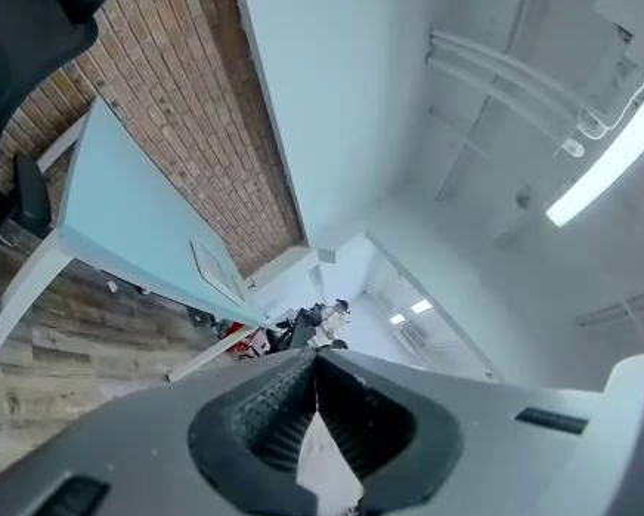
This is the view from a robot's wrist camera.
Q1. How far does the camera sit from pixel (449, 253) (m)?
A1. ~2.565 m.

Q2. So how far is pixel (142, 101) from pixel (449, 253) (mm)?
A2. ~3106 mm.

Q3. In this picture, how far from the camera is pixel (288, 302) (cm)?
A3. ~396.6 cm.

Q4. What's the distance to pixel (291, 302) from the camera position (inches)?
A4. ~161.2 in.

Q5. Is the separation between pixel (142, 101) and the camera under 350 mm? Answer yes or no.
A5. No.

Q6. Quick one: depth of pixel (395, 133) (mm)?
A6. ~1899 mm.

